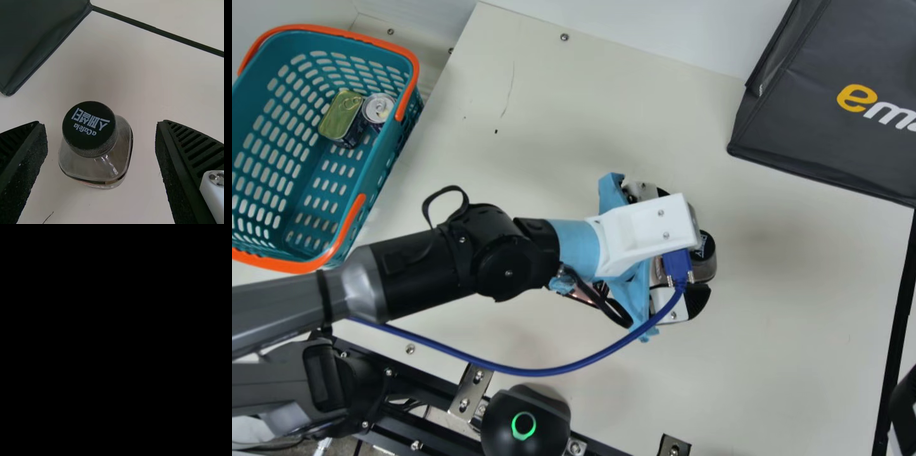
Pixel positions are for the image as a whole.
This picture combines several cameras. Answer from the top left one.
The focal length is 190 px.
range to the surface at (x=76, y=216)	9.9 inches
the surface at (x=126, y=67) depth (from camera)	14.2 inches
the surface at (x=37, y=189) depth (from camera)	10.5 inches
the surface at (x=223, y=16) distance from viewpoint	16.7 inches
